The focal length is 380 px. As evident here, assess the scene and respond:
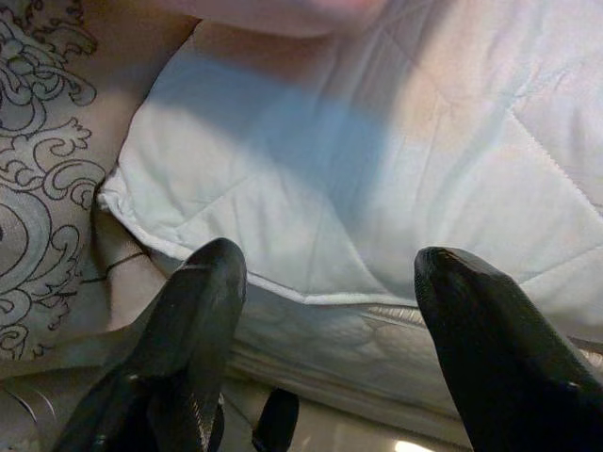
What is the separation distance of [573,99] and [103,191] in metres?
0.298

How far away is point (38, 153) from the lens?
25.5 cm

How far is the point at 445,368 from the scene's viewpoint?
88mm

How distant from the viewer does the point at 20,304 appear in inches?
10.26

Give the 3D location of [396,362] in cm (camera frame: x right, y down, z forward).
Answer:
(7.2, 10.9, 29.2)

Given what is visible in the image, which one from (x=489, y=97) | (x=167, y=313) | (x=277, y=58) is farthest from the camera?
(x=277, y=58)

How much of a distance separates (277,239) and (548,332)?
180mm

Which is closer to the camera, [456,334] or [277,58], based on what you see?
[456,334]

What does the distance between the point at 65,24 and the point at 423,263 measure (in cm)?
31.2

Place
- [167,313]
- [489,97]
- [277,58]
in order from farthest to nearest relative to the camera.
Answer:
[277,58] → [489,97] → [167,313]

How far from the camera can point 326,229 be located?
0.224 meters

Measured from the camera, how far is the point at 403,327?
245 mm

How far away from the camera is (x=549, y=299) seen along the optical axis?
187mm

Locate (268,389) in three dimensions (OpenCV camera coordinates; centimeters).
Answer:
(-7.3, 35.5, 79.9)

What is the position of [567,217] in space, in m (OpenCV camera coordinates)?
(0.129, -0.002, 0.184)

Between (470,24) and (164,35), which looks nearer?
(470,24)

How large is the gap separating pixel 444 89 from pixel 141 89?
0.222 m

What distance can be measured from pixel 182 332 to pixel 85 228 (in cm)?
26.3

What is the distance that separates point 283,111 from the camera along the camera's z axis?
0.245 m

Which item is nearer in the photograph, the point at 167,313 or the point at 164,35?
the point at 167,313

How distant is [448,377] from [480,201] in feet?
0.440

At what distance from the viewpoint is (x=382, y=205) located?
213mm

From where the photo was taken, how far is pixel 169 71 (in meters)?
0.293
